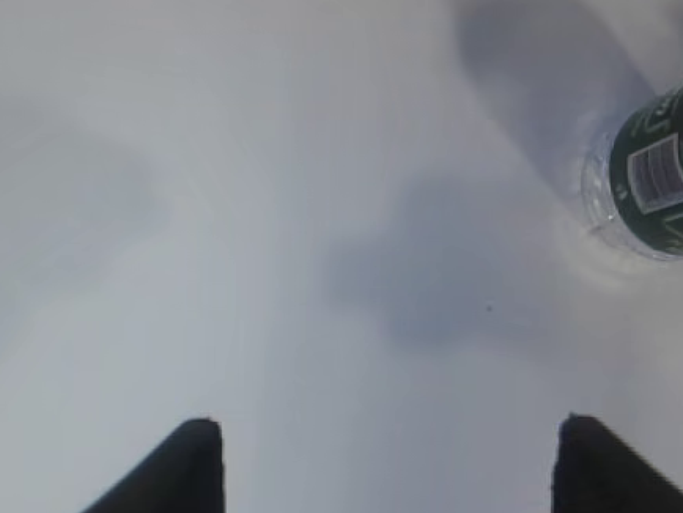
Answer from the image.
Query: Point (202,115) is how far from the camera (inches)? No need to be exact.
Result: roughly 11 inches
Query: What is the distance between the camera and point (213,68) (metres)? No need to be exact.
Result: roughly 0.28 metres
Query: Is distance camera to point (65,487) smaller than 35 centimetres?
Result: yes
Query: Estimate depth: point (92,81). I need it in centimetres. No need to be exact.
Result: roughly 27 centimetres
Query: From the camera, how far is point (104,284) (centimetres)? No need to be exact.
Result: roughly 27 centimetres
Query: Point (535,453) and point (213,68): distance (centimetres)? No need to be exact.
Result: roughly 18 centimetres
